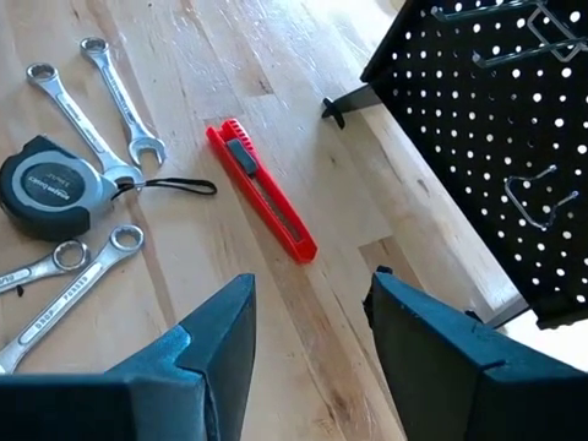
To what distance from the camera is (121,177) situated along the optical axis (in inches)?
11.83

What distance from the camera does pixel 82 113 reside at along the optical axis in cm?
32.0

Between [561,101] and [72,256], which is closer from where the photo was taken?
[72,256]

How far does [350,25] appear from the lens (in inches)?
20.33

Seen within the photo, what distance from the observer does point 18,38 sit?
331mm

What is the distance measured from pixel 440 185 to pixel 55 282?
1.219 feet

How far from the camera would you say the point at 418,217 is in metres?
0.400

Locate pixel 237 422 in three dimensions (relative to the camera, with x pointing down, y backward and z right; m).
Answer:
(0.041, -0.080, -0.012)

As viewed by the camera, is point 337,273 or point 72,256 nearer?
point 72,256

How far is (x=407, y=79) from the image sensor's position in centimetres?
40.6

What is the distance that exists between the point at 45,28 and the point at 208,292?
28.2 cm

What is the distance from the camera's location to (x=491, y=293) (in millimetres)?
388

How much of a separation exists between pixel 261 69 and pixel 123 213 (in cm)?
22.2

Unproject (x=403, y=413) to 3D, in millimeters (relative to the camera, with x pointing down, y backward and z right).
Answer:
(41, -85, 23)

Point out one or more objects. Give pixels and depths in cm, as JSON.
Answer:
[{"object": "tape measure", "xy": [50, 185], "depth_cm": 25.1}]

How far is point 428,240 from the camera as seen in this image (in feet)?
1.281

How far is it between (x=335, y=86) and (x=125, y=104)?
22.8 centimetres

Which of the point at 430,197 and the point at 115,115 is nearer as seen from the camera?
the point at 115,115
